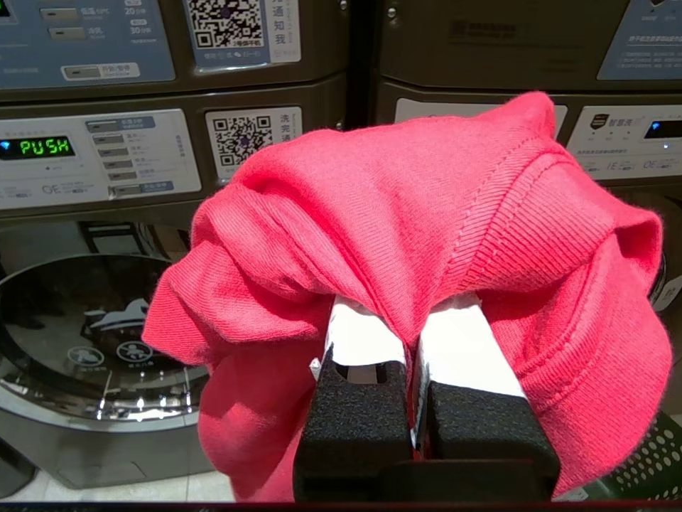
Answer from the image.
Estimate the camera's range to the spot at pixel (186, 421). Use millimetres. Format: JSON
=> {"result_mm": 934}
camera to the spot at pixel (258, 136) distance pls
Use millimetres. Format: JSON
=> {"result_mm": 527}
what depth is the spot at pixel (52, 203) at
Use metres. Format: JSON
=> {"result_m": 0.527}
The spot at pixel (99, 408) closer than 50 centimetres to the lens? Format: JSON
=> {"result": false}
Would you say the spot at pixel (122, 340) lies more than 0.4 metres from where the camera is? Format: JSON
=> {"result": true}
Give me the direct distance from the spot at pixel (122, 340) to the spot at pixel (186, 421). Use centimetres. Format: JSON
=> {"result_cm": 26.5}
